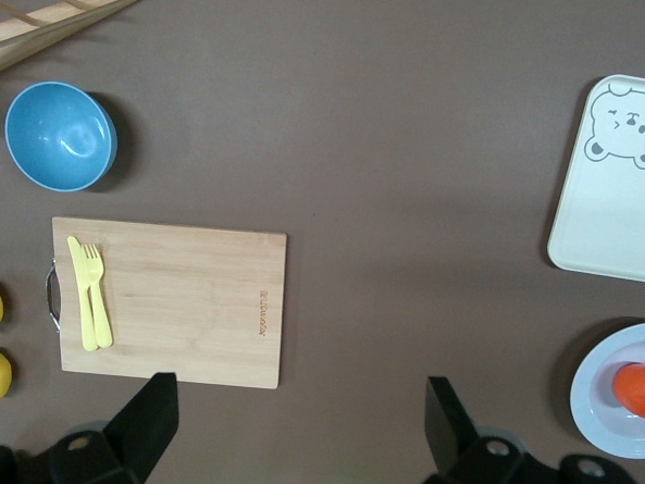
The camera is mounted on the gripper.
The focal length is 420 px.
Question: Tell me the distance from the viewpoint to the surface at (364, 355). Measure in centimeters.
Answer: 64 centimeters

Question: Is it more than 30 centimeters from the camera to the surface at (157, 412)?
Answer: no

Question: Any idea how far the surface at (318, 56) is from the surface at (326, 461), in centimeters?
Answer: 61 centimeters

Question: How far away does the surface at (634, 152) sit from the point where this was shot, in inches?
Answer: 22 inches

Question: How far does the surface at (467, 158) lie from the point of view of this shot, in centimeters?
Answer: 57 centimeters

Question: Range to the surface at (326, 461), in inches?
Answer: 27 inches

